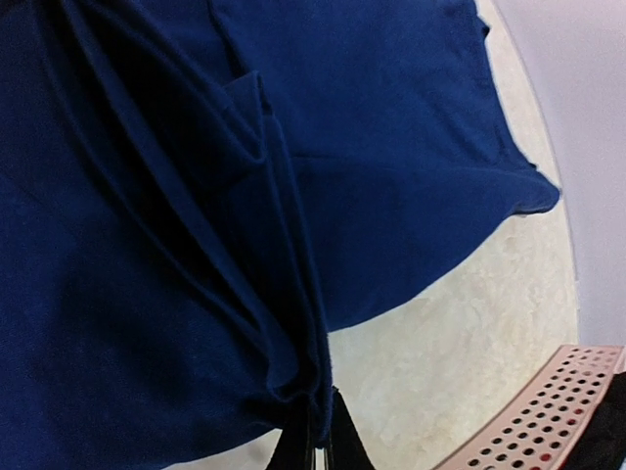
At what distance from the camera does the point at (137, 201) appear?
11.9 cm
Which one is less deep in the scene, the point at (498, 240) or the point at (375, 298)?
the point at (375, 298)
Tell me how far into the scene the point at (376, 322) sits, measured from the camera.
18.2 cm
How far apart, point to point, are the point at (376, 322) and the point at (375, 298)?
3.1 cm
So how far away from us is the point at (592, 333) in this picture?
34.1 cm
